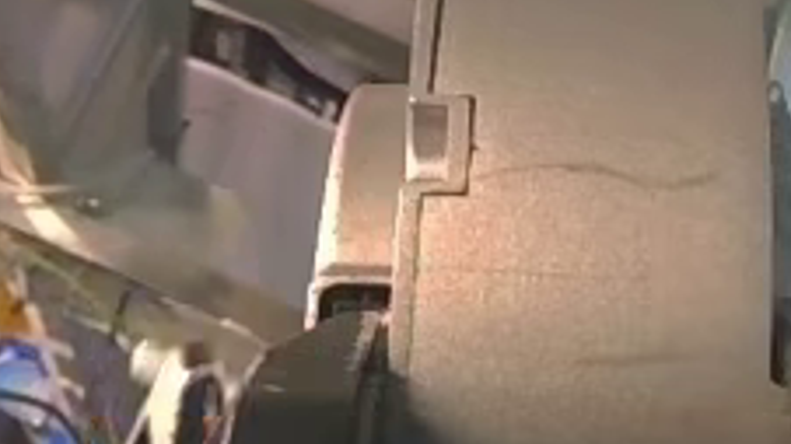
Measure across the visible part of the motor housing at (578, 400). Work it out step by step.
True span ≈ 2.5 cm
Edges: (406, 398), (780, 403)
Apparent span = √((780 - 406)² + (403 - 398)²) = 374 px
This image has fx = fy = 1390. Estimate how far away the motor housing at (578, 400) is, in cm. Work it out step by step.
Depth = focal length · true span / apparent span = 1390 · 2.5 / 374 = 9.3 cm
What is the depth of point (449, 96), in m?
0.102
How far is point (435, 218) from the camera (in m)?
0.097
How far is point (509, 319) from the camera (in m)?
0.093
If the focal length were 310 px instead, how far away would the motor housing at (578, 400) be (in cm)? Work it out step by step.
Depth = focal length · true span / apparent span = 310 · 2.5 / 374 = 2.1 cm
